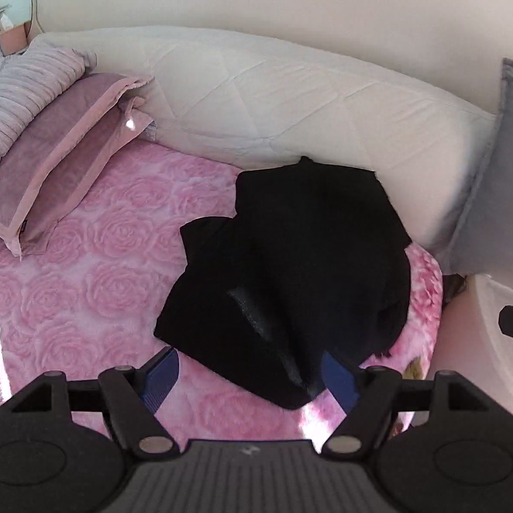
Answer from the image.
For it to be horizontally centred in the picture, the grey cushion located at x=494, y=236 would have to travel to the left.
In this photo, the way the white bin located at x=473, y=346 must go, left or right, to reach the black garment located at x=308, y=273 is left.
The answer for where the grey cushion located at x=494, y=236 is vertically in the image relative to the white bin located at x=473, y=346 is up.
